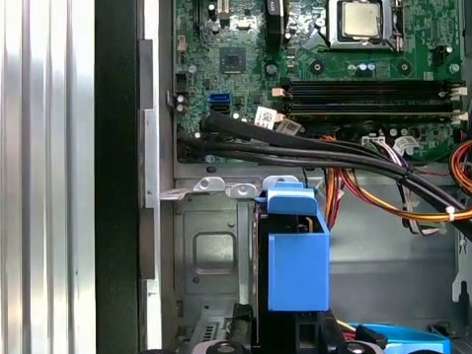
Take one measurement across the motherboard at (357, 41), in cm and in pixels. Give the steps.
Physical size ≈ 24.2 cm
Edge pixels: (175, 41), (459, 41)
Size in the image = 459 - 175 = 284 px
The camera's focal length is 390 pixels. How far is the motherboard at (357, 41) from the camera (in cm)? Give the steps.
Distance from the camera = focal length · physical size / size in the image = 390 · 24.2 / 284 = 33.2 cm
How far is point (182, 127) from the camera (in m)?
0.32
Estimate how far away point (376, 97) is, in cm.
32.2
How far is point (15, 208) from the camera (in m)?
0.34
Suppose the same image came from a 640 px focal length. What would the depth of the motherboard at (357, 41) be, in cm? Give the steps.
Distance from the camera = focal length · physical size / size in the image = 640 · 24.2 / 284 = 54.5 cm
